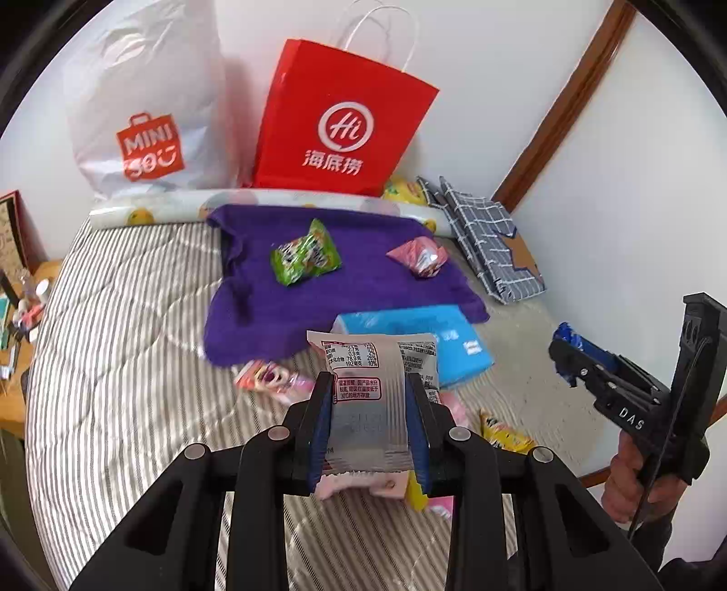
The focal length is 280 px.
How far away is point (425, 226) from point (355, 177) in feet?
0.52

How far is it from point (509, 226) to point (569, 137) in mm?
350

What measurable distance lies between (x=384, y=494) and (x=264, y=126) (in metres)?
0.49

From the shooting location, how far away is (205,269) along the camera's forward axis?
0.941 feet

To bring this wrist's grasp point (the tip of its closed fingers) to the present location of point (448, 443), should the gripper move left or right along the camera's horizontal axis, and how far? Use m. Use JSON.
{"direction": "right", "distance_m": 0.023}

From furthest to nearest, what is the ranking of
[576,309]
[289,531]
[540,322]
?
[576,309] > [540,322] > [289,531]

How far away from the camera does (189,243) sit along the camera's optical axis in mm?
300

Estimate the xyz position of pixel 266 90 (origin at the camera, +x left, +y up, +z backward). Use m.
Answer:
(0.172, 0.364, -0.334)

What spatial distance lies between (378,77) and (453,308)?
340 mm

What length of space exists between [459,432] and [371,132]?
0.44m

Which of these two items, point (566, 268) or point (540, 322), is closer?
point (540, 322)

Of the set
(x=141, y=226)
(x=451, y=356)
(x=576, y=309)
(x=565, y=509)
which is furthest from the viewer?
(x=576, y=309)

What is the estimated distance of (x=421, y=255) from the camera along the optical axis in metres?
0.39

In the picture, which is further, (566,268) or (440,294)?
(566,268)

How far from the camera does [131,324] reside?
0.20m

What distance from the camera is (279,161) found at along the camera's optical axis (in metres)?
0.37

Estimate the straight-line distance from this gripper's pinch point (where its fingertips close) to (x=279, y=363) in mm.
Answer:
147

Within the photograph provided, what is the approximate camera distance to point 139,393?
0.563 ft

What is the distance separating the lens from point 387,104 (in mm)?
340

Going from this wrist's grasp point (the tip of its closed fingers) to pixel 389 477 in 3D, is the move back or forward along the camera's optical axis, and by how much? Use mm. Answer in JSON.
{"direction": "forward", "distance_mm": 51}

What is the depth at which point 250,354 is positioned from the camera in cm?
22.8

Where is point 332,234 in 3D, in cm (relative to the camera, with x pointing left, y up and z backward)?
(5.6, 11.4, -40.9)

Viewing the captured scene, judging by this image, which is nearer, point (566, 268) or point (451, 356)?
point (451, 356)

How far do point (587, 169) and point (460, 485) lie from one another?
82.5 cm

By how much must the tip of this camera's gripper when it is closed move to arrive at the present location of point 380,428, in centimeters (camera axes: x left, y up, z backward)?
(-0.5, -1.5, 1.9)

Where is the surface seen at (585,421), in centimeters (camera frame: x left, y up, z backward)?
(-39.6, -20.4, -37.0)

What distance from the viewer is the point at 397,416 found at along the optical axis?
0.374 feet
